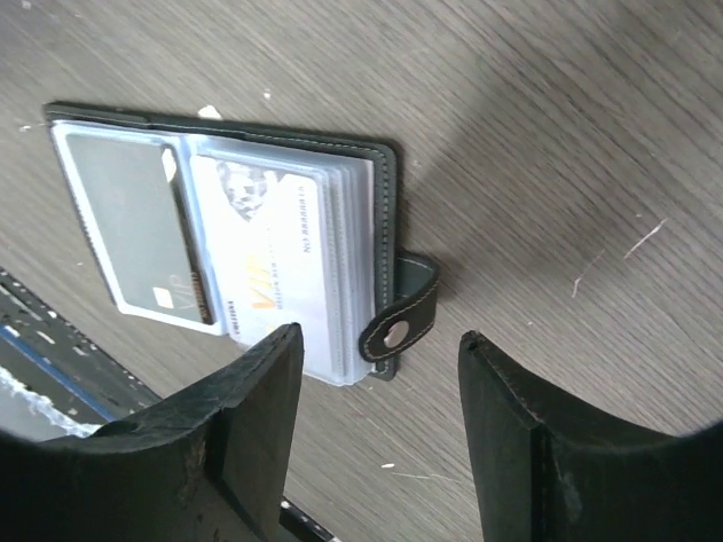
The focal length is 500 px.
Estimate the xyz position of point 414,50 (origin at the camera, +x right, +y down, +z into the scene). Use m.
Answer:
(0.015, -0.064, 0.143)

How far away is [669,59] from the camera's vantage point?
0.12 meters

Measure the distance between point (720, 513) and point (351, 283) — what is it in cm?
14.6

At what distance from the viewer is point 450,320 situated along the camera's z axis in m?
0.19

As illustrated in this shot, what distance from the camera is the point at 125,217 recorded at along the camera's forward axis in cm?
21.6

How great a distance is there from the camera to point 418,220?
17.2cm

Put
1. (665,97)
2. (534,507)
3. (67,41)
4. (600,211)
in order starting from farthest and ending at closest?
(67,41)
(600,211)
(665,97)
(534,507)

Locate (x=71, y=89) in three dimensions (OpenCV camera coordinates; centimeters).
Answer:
(-11.6, -7.3, 20.6)

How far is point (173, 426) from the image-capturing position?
77 mm

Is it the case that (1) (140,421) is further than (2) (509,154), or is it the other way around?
(2) (509,154)

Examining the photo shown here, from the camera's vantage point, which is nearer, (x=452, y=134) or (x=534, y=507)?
(x=534, y=507)

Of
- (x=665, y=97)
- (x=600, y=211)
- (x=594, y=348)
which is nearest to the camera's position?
(x=665, y=97)

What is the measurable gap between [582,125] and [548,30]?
0.088 ft

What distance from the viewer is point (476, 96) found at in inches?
5.62

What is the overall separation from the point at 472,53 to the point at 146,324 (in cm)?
22.0

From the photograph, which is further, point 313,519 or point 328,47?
point 313,519

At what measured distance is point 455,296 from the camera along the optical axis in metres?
0.18

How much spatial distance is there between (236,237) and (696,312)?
0.518 ft

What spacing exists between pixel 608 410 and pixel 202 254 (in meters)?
0.17

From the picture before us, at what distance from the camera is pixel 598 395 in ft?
0.58

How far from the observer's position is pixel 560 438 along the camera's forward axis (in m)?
0.06

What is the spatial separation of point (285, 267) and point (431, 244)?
0.05 meters

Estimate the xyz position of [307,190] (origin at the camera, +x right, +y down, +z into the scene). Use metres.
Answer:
(-0.017, -0.026, 0.161)
